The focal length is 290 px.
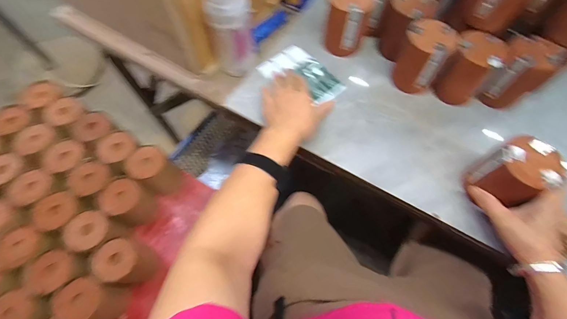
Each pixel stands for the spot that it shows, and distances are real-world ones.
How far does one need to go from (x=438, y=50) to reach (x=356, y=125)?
0.171m

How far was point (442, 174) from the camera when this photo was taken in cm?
45.6

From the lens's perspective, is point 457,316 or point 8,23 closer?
point 457,316

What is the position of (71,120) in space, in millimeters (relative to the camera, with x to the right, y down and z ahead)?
(-490, -90, 695)

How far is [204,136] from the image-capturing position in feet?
3.532

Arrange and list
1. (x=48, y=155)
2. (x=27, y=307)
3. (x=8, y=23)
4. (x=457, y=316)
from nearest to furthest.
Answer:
1. (x=457, y=316)
2. (x=27, y=307)
3. (x=48, y=155)
4. (x=8, y=23)

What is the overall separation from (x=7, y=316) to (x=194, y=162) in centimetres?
64.1

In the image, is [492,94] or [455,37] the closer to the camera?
[455,37]

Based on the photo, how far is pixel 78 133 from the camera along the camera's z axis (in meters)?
0.688

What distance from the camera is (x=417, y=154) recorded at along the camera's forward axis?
47.6 centimetres

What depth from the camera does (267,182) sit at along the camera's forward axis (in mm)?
364

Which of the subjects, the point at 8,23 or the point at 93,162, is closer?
the point at 93,162

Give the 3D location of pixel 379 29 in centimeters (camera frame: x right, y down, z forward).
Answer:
(18.5, -25.1, 55.1)

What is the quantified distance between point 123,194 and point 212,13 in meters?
0.414

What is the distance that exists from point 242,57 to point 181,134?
680 millimetres

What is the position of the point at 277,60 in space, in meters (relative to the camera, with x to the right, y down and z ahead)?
(-0.011, -0.193, 0.569)

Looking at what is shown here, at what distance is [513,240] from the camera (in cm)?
36.3

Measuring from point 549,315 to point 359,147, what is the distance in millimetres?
322

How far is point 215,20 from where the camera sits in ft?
1.526

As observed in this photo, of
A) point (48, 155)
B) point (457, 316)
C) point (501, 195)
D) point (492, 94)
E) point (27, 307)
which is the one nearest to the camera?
point (501, 195)

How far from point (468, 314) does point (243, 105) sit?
515 mm

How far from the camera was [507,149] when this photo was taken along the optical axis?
1.208 ft

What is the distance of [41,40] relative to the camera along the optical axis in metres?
1.316
